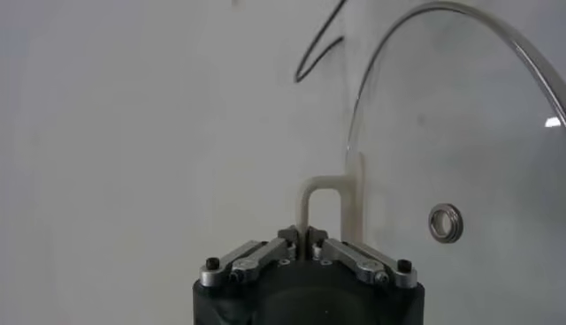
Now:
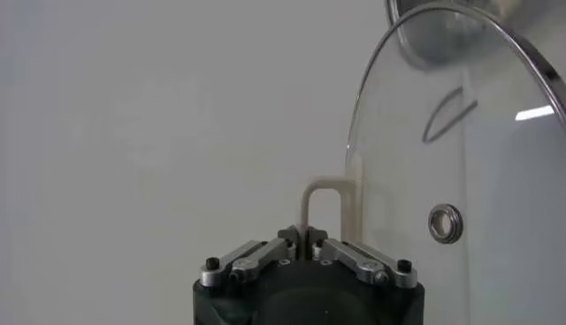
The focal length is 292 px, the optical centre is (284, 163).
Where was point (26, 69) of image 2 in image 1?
out of view
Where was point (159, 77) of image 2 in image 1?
[45, 30]
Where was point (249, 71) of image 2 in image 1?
[135, 22]
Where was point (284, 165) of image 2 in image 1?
[174, 110]
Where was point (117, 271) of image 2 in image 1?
[15, 224]
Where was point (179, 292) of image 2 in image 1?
[81, 240]
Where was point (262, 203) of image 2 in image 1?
[155, 148]
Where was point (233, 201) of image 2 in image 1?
[128, 148]
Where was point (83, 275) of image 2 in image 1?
out of view
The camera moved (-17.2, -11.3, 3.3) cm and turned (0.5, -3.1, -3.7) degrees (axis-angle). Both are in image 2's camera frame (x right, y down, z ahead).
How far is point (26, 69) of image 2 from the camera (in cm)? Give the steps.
In image 1: out of view, so can't triangulate
Depth ≈ 52.4 cm
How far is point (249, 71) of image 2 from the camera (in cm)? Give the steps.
In image 1: (135, 22)
Lens distortion: small
Without the rotation = (135, 22) rotated by (-0.5, 3.1, 3.7) degrees = (164, 20)
Shift in x = 164 - 249 = -85 px
Pixels from centre = 164 - 284 = -120 px
Depth = (focal length * move right - pixels from centre * move ahead) / shift = (292 * (-17.2) - (-120) * 3.3) / (-85) = (-5022.4 - (-396)) / (-85) = -4626.4 / (-85) = 54.4 cm
